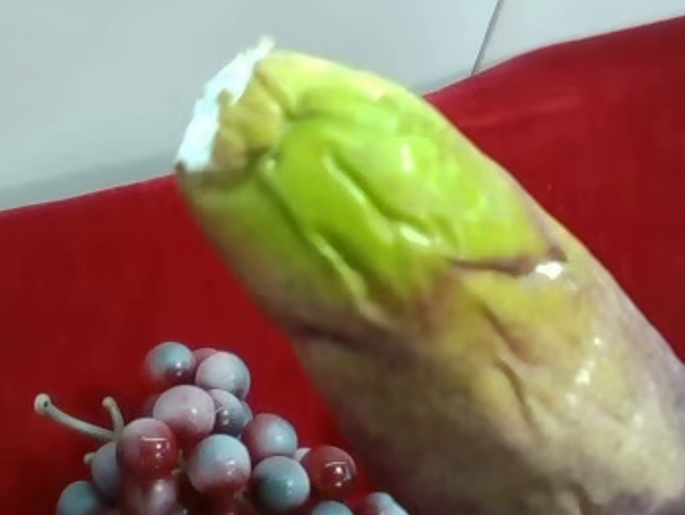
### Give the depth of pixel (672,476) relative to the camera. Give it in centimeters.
12.2cm

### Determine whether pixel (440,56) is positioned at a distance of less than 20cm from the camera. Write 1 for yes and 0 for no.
0

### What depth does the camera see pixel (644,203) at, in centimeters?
55.7cm

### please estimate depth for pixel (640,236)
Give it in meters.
0.543m

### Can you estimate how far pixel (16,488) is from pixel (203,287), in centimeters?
11.2cm

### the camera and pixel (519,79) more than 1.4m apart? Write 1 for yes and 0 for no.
0

